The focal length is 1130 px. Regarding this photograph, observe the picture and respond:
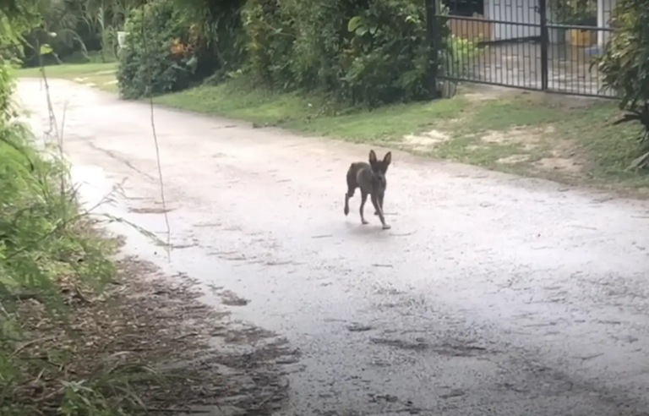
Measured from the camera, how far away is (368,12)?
17.9 m

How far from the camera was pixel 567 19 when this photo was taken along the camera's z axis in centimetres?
1933

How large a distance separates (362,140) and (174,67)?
10.00m

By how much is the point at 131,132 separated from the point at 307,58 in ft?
11.2

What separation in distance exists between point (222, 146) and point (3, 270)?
966 centimetres

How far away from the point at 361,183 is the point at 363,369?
12.8 ft

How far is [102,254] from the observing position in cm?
862

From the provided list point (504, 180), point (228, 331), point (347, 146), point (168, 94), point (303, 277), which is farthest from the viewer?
point (168, 94)

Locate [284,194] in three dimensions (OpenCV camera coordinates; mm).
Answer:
(-407, -141, 11500)

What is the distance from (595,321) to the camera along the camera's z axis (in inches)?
263

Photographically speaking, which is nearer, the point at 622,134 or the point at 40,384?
the point at 40,384

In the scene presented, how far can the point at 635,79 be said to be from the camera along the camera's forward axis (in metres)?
11.8

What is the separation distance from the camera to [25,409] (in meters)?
5.09

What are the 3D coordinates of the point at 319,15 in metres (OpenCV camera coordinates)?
(-0.08, -3.20, 18.86)

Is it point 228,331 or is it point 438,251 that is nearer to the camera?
point 228,331

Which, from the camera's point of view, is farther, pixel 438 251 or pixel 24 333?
pixel 438 251

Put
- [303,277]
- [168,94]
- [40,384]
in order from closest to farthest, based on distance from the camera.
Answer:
[40,384] → [303,277] → [168,94]

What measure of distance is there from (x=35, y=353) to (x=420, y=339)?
84.6 inches

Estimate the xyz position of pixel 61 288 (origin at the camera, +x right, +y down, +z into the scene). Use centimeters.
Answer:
(-178, 55, 766)

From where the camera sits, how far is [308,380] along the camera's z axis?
5848mm

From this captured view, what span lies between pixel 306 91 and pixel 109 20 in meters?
10.9

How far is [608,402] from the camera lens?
17.6 ft

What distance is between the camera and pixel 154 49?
77.6ft
